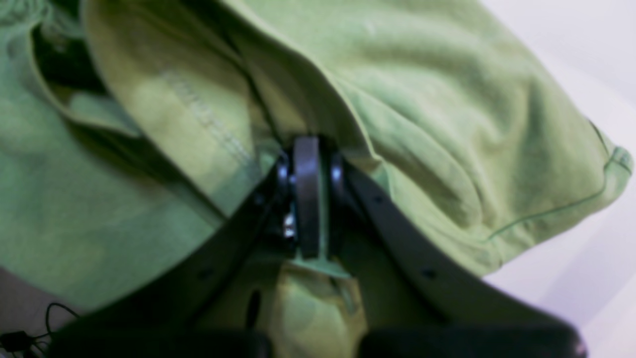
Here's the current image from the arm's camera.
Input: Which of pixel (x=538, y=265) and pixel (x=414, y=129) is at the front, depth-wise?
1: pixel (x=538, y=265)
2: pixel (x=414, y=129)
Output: 2
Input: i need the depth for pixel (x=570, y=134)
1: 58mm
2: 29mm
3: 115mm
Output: 3
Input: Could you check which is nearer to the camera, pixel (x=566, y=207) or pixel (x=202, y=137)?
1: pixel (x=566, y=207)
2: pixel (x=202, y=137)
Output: 2
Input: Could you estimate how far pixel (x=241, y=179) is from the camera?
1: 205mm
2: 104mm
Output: 2
